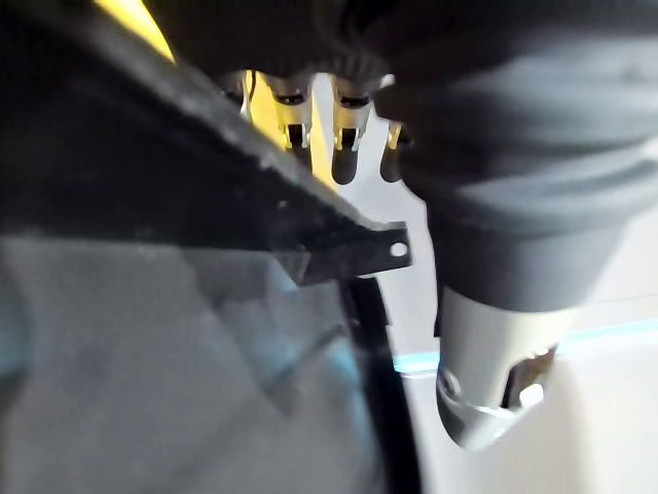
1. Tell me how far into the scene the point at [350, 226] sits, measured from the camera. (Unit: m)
0.080 metres
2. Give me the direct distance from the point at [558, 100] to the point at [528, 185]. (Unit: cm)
1.2 centimetres
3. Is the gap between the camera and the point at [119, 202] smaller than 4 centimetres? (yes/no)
No
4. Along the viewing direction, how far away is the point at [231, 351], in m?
0.101 metres
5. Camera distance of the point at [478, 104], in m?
0.053 metres
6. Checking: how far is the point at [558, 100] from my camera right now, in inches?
1.7 inches
